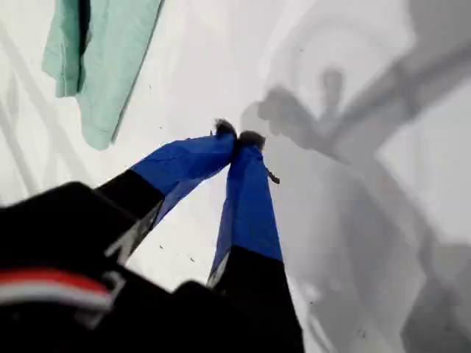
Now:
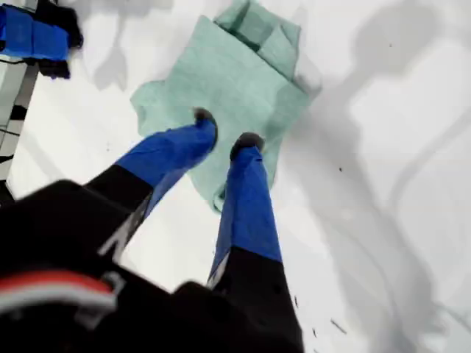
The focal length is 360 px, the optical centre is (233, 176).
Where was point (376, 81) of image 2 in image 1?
out of view
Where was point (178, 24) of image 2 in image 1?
out of view
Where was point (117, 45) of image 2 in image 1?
out of view
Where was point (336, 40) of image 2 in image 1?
out of view
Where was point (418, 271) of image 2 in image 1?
[385, 77]
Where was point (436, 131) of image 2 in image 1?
out of view
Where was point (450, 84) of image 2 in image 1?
out of view
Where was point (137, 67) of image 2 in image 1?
out of view
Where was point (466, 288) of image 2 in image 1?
out of view
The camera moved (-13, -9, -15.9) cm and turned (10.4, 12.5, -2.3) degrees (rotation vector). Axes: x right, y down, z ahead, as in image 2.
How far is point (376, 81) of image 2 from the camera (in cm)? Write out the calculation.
Match in image 1: out of view, so can't triangulate
Depth by eye ≈ 30.8 cm
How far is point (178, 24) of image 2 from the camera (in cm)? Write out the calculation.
Match in image 1: out of view, so can't triangulate
Depth by eye ≈ 42.5 cm
